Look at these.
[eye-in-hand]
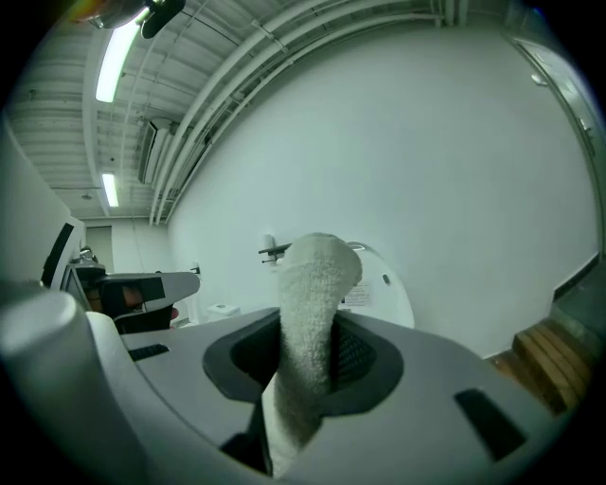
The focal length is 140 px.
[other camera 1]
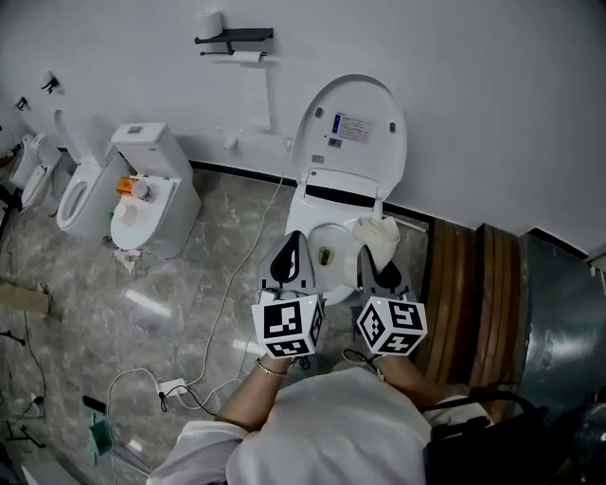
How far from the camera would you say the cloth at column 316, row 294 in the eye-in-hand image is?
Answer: 0.084 m
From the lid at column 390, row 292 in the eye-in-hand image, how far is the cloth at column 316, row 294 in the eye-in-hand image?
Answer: 0.573 m
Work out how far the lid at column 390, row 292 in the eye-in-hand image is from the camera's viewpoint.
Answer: 0.505 m
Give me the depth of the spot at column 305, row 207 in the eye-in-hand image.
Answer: 0.881 m
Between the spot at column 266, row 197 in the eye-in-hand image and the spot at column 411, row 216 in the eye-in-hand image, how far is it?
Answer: 0.953 m
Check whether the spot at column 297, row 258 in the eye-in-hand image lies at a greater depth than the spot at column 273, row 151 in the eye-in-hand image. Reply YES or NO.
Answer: NO
